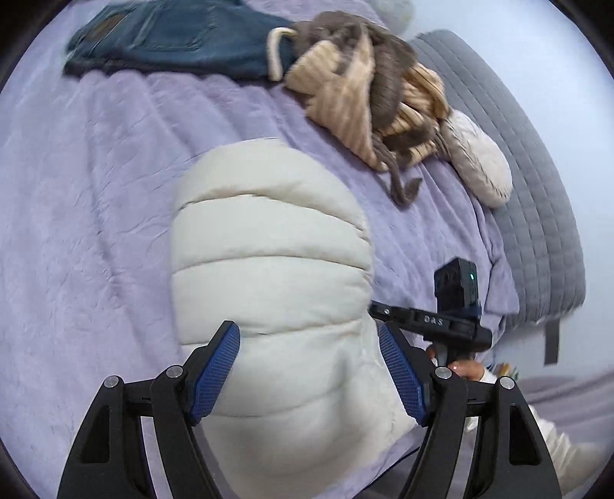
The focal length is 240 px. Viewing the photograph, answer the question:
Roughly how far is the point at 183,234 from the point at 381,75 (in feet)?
1.365

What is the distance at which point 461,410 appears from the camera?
2.08 inches

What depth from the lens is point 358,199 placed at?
39.6cm

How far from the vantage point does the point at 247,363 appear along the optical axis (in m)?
0.124

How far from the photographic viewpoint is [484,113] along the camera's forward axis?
0.680 meters

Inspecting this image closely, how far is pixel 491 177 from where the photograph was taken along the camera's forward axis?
54.0cm

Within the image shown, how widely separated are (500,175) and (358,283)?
0.777 m

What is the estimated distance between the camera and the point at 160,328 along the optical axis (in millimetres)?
160

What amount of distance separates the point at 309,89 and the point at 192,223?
1.192 ft

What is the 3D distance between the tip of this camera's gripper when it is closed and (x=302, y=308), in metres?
0.016

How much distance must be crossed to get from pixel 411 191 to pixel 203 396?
0.510m

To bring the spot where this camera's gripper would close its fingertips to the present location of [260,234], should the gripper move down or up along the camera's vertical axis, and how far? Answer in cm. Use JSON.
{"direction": "up", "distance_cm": 5.2}

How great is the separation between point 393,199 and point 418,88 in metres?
0.334

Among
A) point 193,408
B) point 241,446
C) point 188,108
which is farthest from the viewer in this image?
point 188,108

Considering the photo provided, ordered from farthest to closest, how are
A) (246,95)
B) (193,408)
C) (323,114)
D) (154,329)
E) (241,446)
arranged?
(323,114) > (246,95) > (154,329) > (241,446) > (193,408)

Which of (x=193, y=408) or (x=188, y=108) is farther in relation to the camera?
(x=188, y=108)

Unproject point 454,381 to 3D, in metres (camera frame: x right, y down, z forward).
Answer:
(0.053, 0.044, 0.066)

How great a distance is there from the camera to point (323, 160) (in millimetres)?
372

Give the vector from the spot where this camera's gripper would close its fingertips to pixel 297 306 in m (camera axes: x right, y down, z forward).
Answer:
(-0.008, -0.007, 0.013)

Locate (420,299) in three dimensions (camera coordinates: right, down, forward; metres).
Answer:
(0.217, 0.074, 0.427)

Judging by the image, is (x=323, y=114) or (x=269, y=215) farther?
(x=323, y=114)

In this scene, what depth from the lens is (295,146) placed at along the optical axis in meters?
0.346

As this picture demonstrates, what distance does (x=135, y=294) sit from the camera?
0.155 m

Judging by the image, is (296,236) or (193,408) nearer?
(193,408)

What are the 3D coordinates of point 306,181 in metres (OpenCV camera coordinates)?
(-0.003, -0.060, 0.171)

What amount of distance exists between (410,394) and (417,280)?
40.3cm

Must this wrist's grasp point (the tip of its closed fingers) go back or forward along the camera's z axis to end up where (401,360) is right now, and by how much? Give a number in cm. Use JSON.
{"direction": "back", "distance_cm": 4.4}
